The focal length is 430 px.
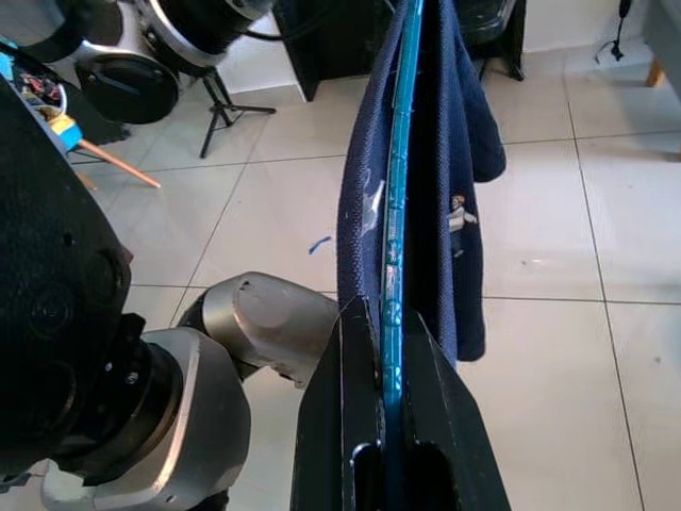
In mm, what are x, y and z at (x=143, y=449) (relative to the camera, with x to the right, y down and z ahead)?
(-112, 113, 241)

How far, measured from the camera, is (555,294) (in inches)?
37.61

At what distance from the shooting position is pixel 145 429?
238 mm

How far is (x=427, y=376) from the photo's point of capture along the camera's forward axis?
0.07 m

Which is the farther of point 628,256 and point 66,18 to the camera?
point 628,256

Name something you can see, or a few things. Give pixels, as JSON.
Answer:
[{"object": "blue bar", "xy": [397, 214]}]

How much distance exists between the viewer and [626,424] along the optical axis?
0.80 meters

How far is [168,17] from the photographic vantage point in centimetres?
27.4

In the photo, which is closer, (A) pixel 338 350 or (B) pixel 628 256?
(A) pixel 338 350

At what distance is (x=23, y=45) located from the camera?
249 millimetres

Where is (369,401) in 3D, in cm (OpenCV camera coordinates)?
(0.4, 2.4, 6.8)

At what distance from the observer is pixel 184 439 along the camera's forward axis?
24.6 cm

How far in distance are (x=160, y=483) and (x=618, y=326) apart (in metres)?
0.94

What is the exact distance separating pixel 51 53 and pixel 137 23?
0.06 m

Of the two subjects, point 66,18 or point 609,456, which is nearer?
point 66,18

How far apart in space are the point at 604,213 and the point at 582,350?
0.37m

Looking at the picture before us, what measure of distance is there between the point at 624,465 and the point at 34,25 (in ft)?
3.26

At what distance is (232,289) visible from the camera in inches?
14.89
